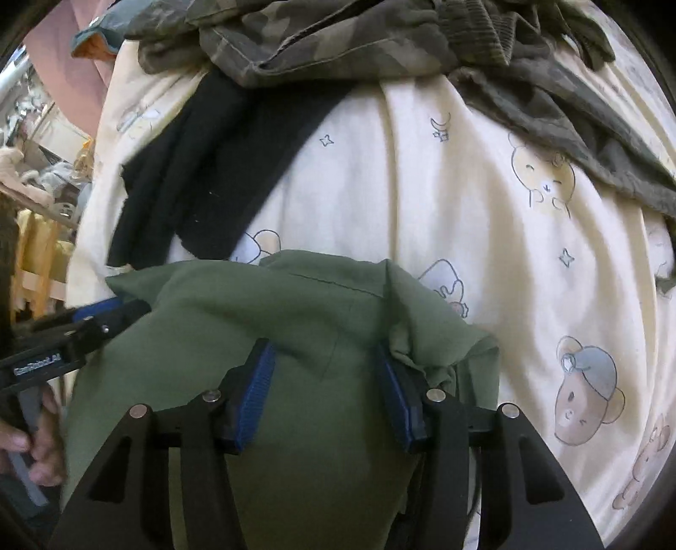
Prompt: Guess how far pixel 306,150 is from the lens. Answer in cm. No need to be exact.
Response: Estimated at 15 centimeters.

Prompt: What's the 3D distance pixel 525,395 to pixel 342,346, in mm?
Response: Somewhere around 91 millimeters.

